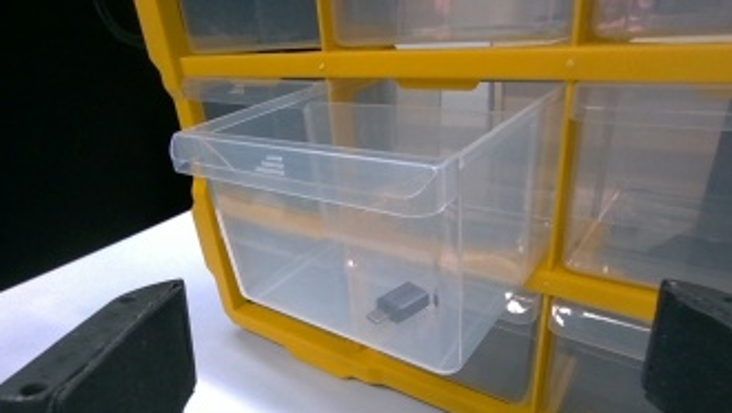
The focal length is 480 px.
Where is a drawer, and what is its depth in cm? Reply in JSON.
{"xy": [382, 183], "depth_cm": 13.4}
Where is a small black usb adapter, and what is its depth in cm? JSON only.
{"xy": [402, 303], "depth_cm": 16.8}
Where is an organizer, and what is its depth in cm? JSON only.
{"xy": [666, 103], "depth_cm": 16.5}
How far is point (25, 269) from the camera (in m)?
1.184
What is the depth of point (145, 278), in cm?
50.3
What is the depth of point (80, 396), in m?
0.063
